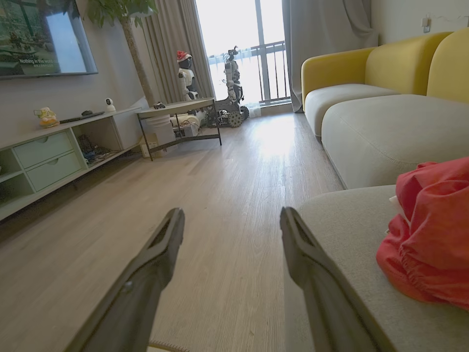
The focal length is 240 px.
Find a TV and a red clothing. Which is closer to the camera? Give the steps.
TV: pixel (12, 38), depth ≈ 166.9 cm
Red clothing: pixel (461, 260), depth ≈ 19.4 cm
Compare the depths: 19.4 < 166.9
Closer to the camera: red clothing
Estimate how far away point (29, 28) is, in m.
1.786
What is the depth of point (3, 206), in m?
1.360
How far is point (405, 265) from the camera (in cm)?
24.2
